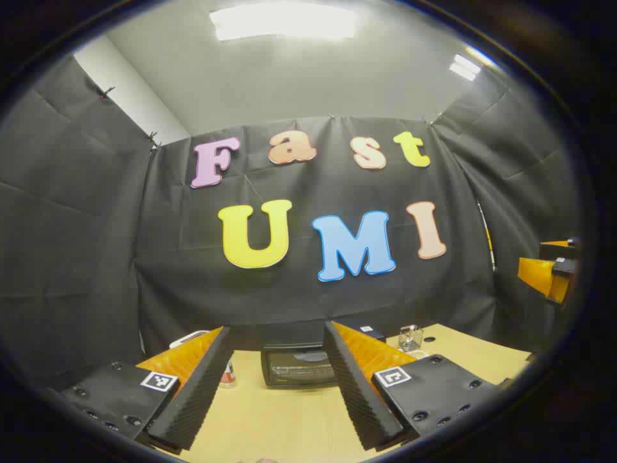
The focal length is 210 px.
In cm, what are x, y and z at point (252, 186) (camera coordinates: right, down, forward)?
(-27.4, -25.8, 98.6)

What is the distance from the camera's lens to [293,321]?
0.81 metres

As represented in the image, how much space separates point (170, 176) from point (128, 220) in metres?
0.40

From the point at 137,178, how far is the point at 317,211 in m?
1.07

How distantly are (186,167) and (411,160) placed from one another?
4.423 ft

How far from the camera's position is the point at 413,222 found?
3.090ft

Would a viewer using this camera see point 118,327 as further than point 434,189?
No

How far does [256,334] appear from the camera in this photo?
31.25 inches

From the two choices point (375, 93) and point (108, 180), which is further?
point (375, 93)

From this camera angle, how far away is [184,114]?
6.295 ft

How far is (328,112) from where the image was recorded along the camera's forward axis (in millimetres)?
2214

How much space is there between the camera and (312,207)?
3.148 feet

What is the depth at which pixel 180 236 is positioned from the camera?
886 millimetres

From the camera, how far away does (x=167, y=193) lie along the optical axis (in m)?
0.96

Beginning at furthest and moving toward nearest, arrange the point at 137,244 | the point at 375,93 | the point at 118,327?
the point at 375,93, the point at 137,244, the point at 118,327

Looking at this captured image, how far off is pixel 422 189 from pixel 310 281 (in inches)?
32.30

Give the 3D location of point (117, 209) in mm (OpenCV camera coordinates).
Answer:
(-942, -138, 692)

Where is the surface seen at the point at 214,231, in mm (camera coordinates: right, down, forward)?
(-446, 0, 905)

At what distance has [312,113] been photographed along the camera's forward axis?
2.23 m

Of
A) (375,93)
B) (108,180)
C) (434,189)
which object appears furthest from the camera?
(375,93)

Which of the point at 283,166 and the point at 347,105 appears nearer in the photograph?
the point at 283,166

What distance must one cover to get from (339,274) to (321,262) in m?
0.10

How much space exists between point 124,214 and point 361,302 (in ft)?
4.15
